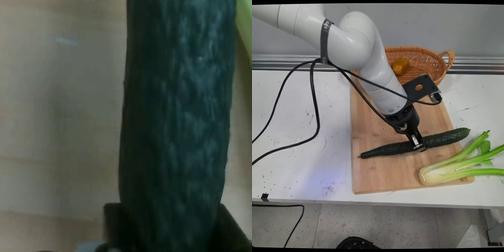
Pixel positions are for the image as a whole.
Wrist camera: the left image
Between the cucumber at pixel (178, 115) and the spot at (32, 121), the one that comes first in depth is the cucumber at pixel (178, 115).
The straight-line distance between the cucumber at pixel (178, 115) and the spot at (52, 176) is 108 mm.
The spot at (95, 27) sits 266 mm from the camera.
